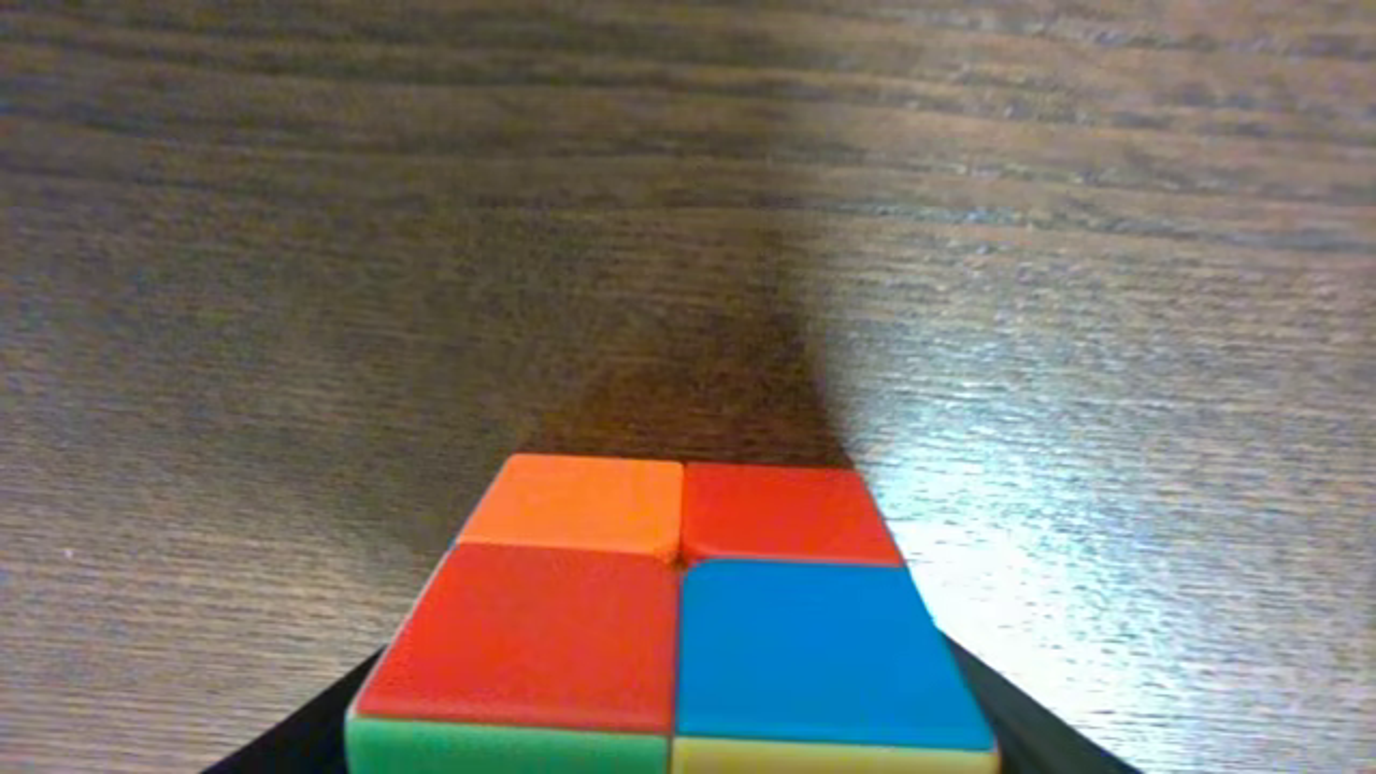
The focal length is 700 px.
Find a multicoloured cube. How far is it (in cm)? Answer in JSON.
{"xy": [671, 622], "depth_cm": 6.5}
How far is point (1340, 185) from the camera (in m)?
0.085
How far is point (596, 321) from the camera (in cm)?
9.3
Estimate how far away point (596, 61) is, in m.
0.083
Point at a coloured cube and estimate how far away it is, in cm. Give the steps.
Location: (796, 514)
Opposite edges: (684, 512), (880, 514)
Apparent span = √((880 − 684)² + (514 − 512)²) = 196 px
True span ≈ 2.4 cm
Depth = focal length × true span ÷ apparent span = 700 × 2.4 ÷ 196 = 8.6 cm
